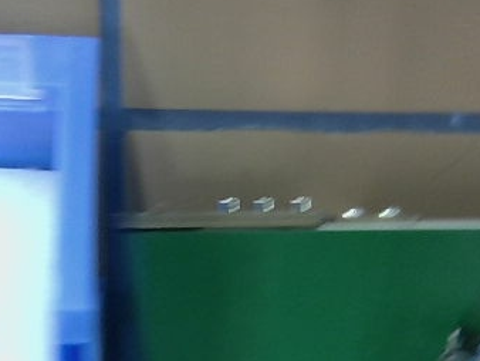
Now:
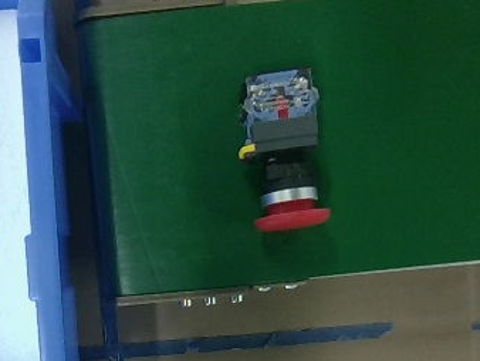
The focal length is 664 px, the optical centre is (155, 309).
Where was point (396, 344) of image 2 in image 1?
out of view
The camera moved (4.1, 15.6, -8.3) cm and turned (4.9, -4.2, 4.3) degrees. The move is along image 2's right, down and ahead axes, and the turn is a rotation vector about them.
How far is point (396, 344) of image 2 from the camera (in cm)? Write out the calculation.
In image 1: out of view, so can't triangulate
Depth by eye ≈ 44.3 cm
